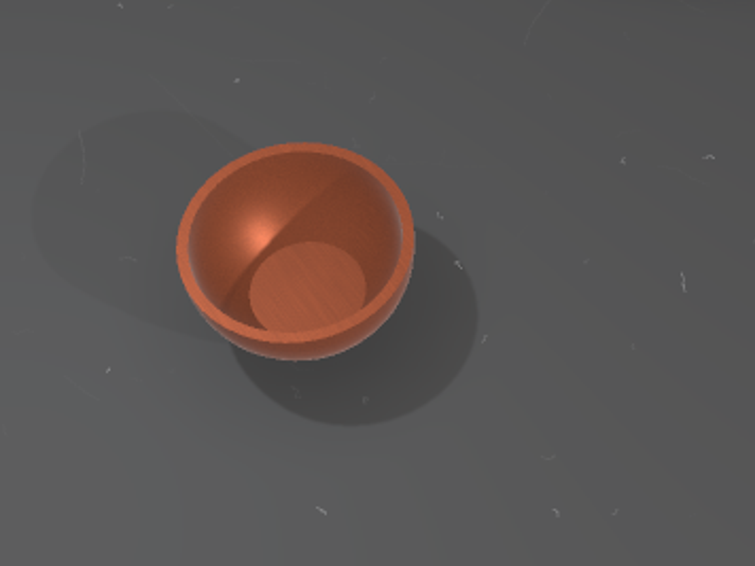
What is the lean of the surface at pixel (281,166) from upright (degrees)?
7 deg.
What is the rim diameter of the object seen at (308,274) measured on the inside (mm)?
77 mm.
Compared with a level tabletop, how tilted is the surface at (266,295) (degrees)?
0 deg.
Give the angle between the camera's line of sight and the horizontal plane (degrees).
58 deg.
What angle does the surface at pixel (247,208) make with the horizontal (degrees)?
65 deg.
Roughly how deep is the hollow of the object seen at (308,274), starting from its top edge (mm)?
36 mm.
